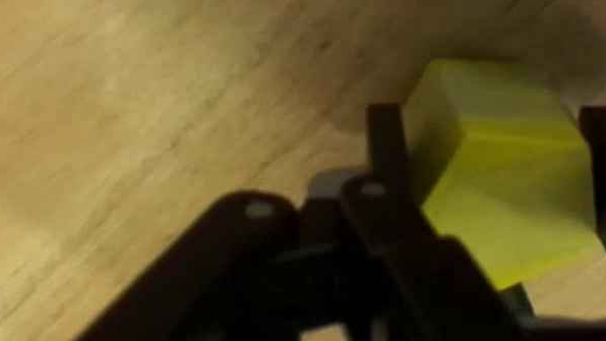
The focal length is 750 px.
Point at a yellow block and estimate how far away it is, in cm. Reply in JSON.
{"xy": [498, 148], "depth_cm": 14.3}
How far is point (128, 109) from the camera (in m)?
0.176
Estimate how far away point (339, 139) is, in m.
0.185
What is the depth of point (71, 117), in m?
0.175
